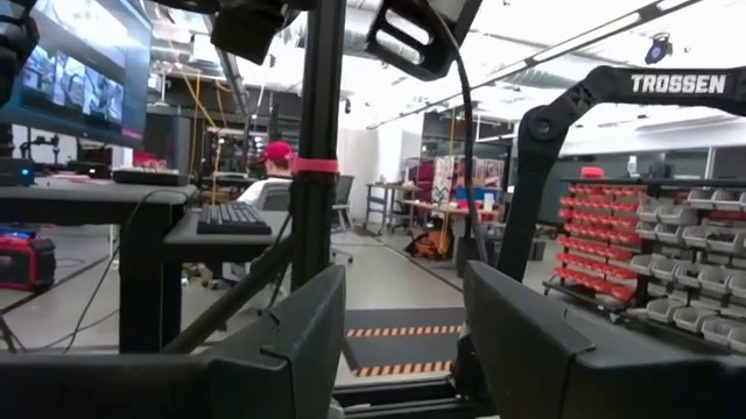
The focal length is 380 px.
Still short of the dark post located at (315, 185) after the jaws advance 44 cm straight ahead?
A) No
B) Yes
A

What lateral offset separates the dark post located at (315, 185) from the gripper's fingertips?
A) 8 cm left
B) 8 cm right
A

